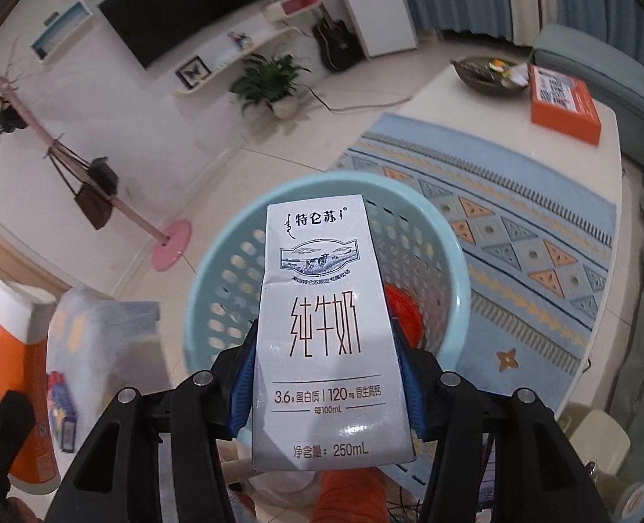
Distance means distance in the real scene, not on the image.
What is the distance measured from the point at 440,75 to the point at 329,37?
1.502 metres

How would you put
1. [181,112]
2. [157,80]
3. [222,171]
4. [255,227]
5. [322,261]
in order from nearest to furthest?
[322,261], [255,227], [157,80], [181,112], [222,171]

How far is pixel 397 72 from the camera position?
5.215ft

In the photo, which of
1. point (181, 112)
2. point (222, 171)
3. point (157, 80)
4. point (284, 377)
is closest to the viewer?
point (284, 377)

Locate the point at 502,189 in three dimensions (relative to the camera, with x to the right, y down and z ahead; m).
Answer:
(0.372, -0.150, 0.454)

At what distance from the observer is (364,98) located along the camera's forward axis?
1522 millimetres

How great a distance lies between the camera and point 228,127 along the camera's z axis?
1.613 m

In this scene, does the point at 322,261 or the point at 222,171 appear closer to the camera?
the point at 322,261

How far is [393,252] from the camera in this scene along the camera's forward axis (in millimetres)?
310

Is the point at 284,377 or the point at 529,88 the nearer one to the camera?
the point at 284,377

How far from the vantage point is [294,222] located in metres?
0.138

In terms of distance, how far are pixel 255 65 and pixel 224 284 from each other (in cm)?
179.4

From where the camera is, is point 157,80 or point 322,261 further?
point 157,80

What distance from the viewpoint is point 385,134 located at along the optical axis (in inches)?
26.00

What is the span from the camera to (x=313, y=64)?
174.9 cm

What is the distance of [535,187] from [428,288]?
0.420m

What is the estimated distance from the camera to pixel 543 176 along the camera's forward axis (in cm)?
42.5

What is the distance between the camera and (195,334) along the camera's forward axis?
245 millimetres

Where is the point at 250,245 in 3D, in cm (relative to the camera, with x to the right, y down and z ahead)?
(-8.5, -1.9, 31.4)

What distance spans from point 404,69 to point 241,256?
2.052 m

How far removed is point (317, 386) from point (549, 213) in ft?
1.840

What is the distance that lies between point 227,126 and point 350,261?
187.0 cm

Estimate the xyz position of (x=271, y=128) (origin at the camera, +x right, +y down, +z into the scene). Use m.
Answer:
(-0.355, -0.932, 1.717)
